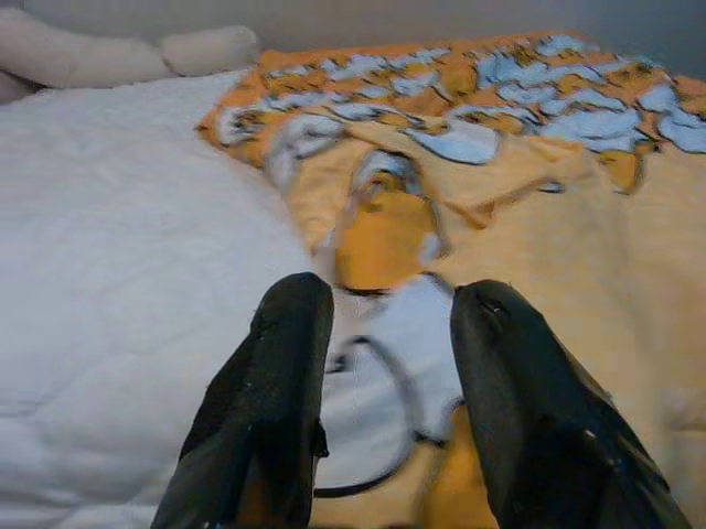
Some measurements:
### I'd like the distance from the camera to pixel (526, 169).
roughly 18.4 in

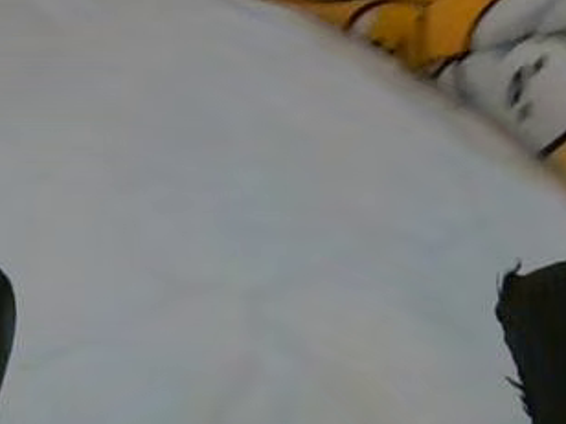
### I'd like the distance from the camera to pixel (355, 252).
roughly 15.8 in

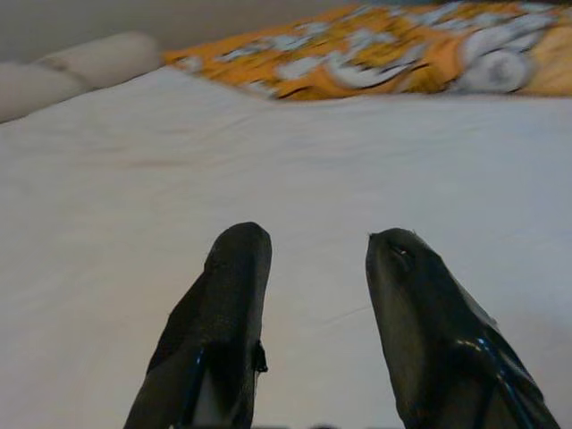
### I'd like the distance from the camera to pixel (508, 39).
roughly 23.1 in

